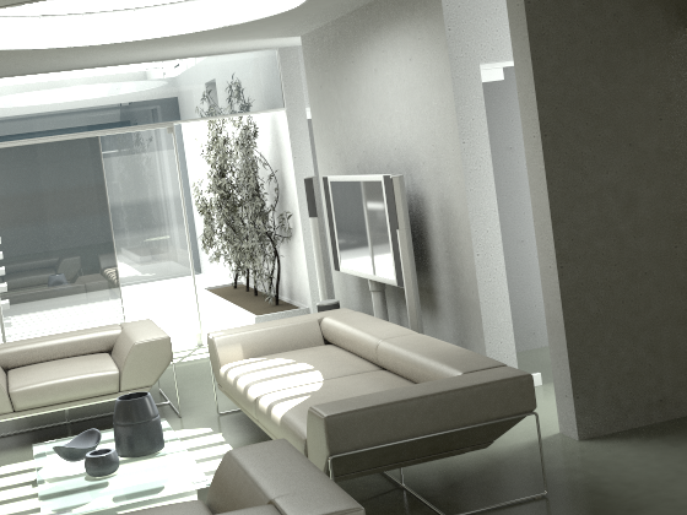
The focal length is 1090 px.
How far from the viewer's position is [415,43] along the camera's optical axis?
23.3 feet

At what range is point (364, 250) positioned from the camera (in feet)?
26.4

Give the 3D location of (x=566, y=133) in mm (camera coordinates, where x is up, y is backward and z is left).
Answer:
(658, -5735, -1173)

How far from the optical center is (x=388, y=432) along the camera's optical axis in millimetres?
4834

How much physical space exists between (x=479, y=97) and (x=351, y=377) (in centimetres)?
192

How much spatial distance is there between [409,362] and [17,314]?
5.14m

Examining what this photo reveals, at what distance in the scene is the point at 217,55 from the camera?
1018 centimetres

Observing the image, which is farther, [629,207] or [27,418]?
[27,418]

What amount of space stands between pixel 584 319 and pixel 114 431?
259 cm

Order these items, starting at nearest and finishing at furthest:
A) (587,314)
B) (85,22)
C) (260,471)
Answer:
(260,471) < (587,314) < (85,22)

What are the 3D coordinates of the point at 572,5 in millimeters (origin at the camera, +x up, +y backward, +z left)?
(1331, -5700, -1207)

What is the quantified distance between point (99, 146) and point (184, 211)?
981mm

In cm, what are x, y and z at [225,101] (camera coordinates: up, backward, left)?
(148, -1023, 112)

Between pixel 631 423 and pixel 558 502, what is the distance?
1133 mm

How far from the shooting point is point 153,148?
10.0 metres

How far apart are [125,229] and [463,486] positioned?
17.9 feet

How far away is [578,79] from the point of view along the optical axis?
5.74 meters

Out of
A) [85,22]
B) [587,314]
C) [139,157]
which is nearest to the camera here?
[587,314]

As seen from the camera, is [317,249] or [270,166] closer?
[317,249]

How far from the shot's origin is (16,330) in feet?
32.0

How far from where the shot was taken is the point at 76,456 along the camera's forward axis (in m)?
5.89

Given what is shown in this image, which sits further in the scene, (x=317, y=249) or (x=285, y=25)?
(x=317, y=249)

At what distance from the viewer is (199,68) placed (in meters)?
10.1
